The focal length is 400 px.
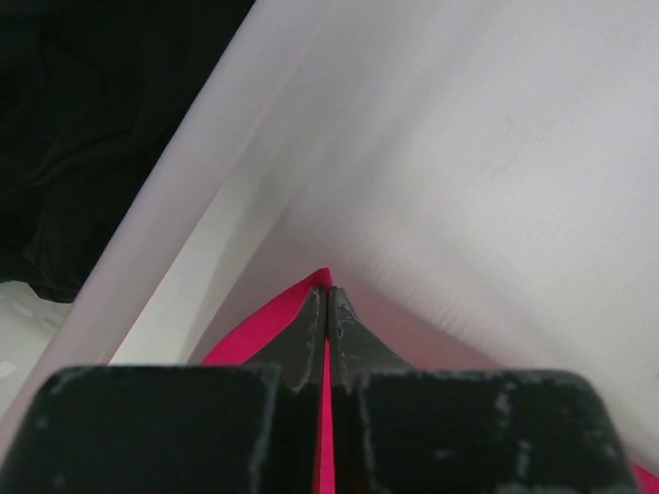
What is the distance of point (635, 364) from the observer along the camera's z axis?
0.18 meters

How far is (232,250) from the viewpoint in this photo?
18.3cm

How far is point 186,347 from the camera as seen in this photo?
7.60 inches

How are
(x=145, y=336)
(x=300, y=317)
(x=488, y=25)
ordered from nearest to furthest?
1. (x=300, y=317)
2. (x=488, y=25)
3. (x=145, y=336)

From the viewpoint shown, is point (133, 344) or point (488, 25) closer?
point (488, 25)

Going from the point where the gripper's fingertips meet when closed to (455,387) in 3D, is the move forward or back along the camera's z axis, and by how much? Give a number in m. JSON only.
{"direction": "back", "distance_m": 0.115}

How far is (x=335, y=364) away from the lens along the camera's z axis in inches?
3.27

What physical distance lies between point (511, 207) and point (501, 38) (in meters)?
0.07

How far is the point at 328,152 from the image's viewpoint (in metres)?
0.17

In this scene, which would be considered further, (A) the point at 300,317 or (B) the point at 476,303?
(B) the point at 476,303

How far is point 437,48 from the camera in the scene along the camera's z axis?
0.16 m

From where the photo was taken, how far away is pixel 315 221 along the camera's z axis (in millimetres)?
178

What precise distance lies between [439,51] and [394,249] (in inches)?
3.28

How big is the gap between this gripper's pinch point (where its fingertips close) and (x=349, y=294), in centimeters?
3.8

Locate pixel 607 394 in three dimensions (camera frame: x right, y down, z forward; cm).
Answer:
(12.8, 6.6, 18.2)

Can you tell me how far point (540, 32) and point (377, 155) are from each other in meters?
0.08

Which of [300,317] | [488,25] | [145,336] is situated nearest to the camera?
[300,317]

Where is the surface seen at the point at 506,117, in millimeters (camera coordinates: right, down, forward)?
(74, -56, 166)

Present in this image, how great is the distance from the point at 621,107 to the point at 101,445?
0.20m

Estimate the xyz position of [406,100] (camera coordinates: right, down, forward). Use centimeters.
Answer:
(3.2, -6.3, 16.6)

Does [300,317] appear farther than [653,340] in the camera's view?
No

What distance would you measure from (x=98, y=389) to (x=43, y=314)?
19.0cm

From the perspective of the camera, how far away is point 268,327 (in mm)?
180

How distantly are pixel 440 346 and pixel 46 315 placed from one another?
183mm

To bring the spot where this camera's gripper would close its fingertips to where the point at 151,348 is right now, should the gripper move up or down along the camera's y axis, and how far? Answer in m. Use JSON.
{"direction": "down", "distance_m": 0.029}

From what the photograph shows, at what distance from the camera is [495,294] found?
178 millimetres

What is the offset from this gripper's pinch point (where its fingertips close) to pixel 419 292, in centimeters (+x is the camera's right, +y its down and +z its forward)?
(4.2, 0.1, 3.1)
